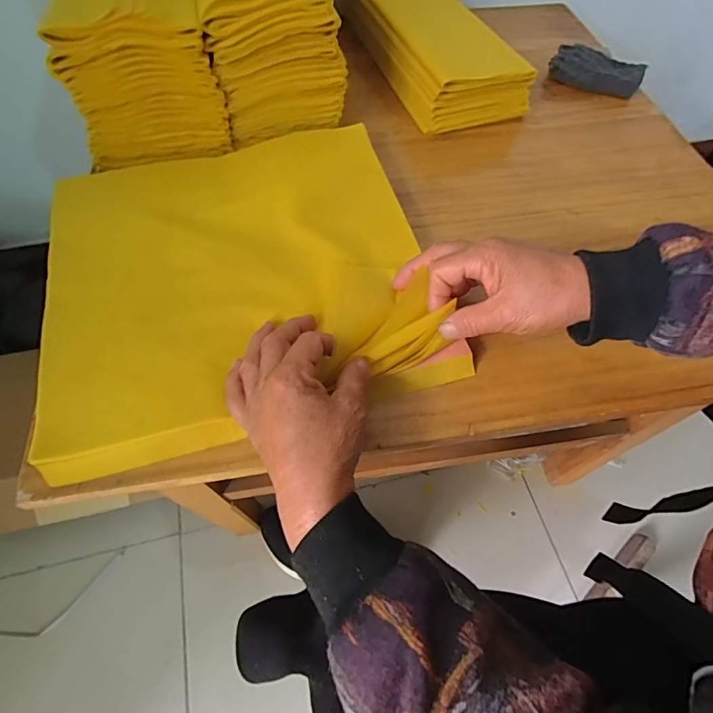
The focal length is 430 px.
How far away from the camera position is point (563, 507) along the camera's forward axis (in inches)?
28.61

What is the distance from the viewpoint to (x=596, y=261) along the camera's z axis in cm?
27.4

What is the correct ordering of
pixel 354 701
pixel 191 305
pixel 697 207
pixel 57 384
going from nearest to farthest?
pixel 354 701
pixel 57 384
pixel 191 305
pixel 697 207

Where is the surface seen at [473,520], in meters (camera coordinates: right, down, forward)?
(0.200, 0.280, 0.736)

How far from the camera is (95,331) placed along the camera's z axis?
33.0 centimetres

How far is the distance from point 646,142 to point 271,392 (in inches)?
20.74

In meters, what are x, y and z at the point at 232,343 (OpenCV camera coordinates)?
(-0.096, -0.010, 0.335)

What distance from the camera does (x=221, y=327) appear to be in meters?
0.340

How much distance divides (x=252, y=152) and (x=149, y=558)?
0.637 metres

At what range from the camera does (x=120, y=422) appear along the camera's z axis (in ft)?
0.986

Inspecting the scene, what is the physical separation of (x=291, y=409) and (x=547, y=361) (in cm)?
21.5

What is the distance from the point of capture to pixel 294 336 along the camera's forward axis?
317 mm

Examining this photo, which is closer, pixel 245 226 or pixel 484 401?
pixel 484 401

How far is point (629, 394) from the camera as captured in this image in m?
0.338

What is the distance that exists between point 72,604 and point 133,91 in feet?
2.386

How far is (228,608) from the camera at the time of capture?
2.253 ft

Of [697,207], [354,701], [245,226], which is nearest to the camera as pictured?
[354,701]

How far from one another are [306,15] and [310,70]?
1.78 inches

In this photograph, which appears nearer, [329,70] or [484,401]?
[484,401]

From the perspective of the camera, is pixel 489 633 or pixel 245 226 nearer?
pixel 489 633

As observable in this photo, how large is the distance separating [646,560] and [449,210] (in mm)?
644

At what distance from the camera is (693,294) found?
250 millimetres

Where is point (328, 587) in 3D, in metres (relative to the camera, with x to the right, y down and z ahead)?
(-0.015, 0.123, 0.230)
